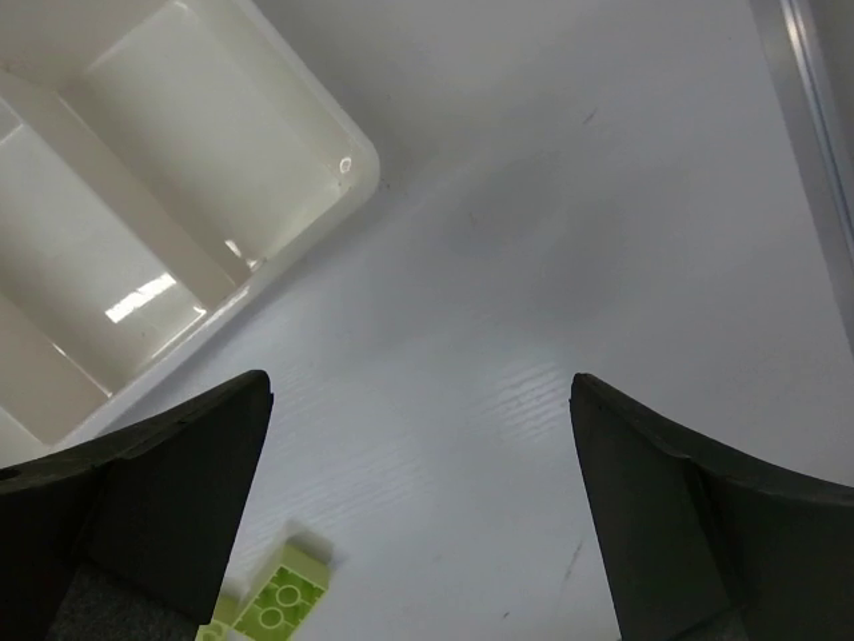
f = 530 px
> How far are the fingers' ends from the metal rail located at (x=806, y=135)? A rough figure will do.
roughly 309 mm
> How far are the fingers' ends from the pale brick located at (x=282, y=596)? A rough figure will do.
roughly 208 mm
